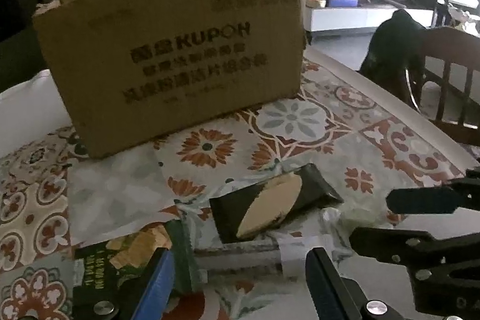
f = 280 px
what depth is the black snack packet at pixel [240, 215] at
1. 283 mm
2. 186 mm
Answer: 2
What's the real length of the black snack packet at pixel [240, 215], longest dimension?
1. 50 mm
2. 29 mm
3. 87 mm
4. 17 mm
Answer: 3
